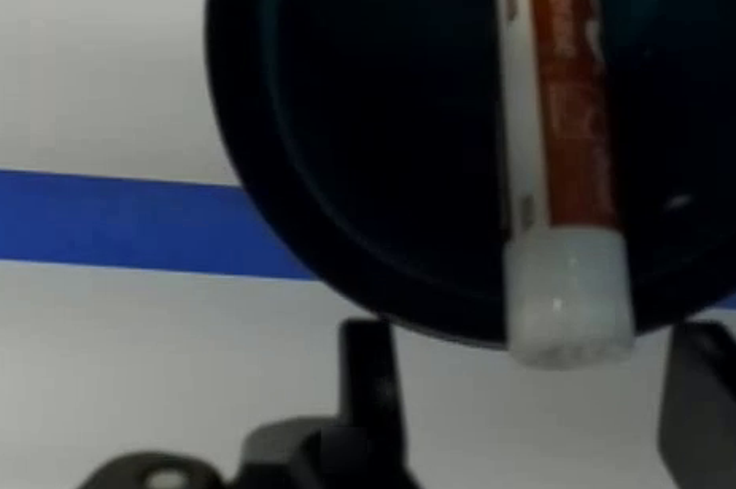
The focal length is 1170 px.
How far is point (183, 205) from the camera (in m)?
0.274
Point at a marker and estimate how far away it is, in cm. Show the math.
Location: (568, 248)
Edge pixels: (501, 94), (605, 90)
Size in pixels = √((605 − 501)² + (94 − 90)²) = 104 px
Physical size ≈ 1.6 cm
Depth = focal length × physical size / size in pixels = 1170 × 1.6 / 104 = 18.0 cm
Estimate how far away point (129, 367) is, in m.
0.294
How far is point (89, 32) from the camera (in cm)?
25.3
